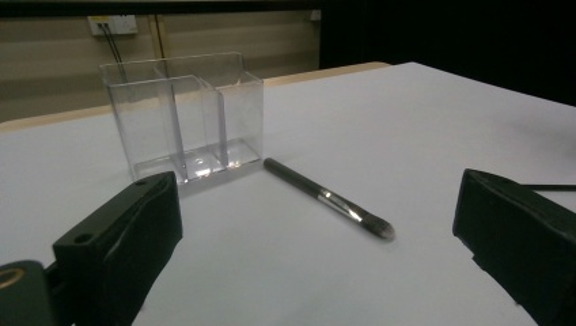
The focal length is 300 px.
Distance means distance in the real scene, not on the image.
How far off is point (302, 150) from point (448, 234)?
171mm

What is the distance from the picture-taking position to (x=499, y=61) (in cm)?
98.7

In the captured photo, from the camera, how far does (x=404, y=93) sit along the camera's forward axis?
1.732 ft

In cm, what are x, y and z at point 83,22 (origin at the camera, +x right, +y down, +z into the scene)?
(-80.4, -55.2, 114.6)

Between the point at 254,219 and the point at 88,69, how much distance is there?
1.35 m

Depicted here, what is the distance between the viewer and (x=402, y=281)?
20.2cm

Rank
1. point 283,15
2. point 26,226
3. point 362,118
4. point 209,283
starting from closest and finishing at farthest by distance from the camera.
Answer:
point 209,283, point 26,226, point 362,118, point 283,15

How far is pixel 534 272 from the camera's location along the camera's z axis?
0.06 metres

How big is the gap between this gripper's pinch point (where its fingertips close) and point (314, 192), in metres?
0.16

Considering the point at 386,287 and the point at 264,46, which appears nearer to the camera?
the point at 386,287

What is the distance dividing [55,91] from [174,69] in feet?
4.15

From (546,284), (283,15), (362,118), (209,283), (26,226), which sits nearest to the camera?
(546,284)

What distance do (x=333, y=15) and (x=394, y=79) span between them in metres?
0.96

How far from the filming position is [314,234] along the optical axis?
235 millimetres

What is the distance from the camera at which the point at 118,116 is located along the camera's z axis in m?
0.22

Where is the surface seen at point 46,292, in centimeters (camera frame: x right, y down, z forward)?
(-4.0, 2.2, 4.9)

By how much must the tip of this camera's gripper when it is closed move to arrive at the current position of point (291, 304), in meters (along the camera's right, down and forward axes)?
(-0.008, 0.082, 0.071)

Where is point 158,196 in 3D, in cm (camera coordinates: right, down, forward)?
(-3.4, 0.9, 7.6)

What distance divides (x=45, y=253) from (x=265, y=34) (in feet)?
5.48

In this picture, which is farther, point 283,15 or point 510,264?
point 283,15

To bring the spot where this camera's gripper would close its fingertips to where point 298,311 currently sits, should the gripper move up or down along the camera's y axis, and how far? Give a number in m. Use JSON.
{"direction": "down", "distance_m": 0.084}

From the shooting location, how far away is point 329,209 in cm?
25.9

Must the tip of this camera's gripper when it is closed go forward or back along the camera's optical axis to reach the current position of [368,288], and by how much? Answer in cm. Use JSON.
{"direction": "forward", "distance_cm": 8.3}

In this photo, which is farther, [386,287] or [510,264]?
[386,287]

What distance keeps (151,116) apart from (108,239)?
0.19 meters

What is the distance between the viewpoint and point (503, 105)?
494 mm

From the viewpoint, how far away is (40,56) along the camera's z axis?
111.7cm
